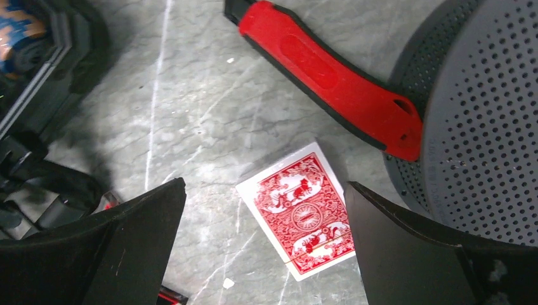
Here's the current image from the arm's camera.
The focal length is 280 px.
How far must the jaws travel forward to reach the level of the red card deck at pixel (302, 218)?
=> about 0.009 m
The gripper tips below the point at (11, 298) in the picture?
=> no
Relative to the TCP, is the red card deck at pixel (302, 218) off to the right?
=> yes
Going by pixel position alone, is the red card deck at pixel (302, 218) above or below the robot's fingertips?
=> below
